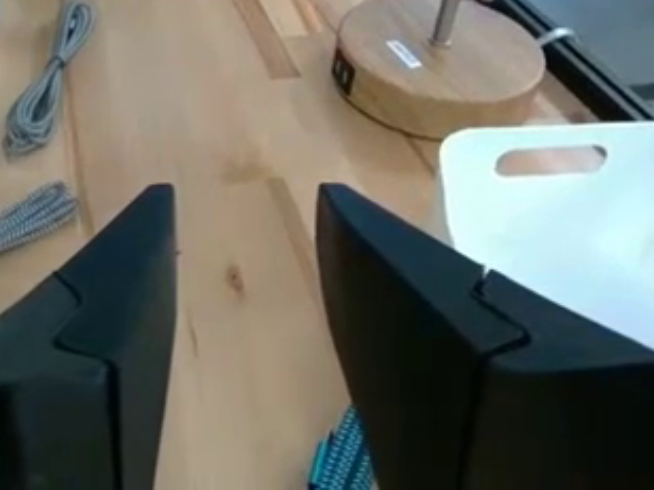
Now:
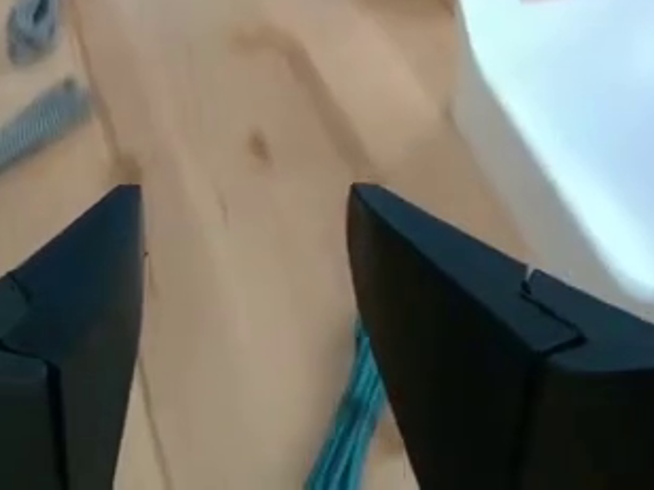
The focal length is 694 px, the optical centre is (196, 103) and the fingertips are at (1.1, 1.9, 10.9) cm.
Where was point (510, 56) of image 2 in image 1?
[481, 224]
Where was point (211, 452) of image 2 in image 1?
out of view
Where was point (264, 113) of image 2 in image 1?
[244, 246]
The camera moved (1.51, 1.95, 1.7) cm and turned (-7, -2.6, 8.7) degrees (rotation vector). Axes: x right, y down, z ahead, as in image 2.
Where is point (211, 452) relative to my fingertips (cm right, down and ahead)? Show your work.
Match in image 1: out of view, so can't triangulate
Depth: about 24.8 cm
Right of the camera = (x - centre x) * depth / focal length = (211 - 196) * 24.8 / 694 = 0.5 cm
Down from the camera = (y - centre y) * depth / focal length = (452 - 103) * 24.8 / 694 = 12.5 cm
Offset = (right, down, depth) - fingertips = (0.5, 12.5, 24.8) - (1.1, 1.9, 10.9) = (-0.6, 10.6, 13.9) cm
Between the fingers? no
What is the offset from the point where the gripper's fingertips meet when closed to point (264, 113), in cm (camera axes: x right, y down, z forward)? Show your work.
Match in image 1: (244, 246)
Lens distortion: small
Without the rotation = (244, 246) rotated by (7, 2.6, -8.7) degrees = (289, 149)
Disparity in y = 149 - 113 = 36 px
Pixels from centre = 149 - 103 = 46 px
Depth = (focal length * move down - pixels from centre * move ahead) / disparity = (694 * 1.95 - 46 * 1.7) / 36 = (1353.3 - 78.2) / 36 = 1275.1 / 36 = 35.4 cm
Right of the camera = (x - centre x) * depth / focal length = (264 - 196) * 35.4 / 694 = 3.5 cm
Down from the camera = (y - centre y) * depth / focal length = (113 - 103) * 35.4 / 694 = 0.5 cm
Offset = (right, down, depth) - fingertips = (3.5, 0.5, 35.4) - (1.1, 1.9, 10.9) = (2.4, -1.4, 24.5) cm
Between the fingers? no
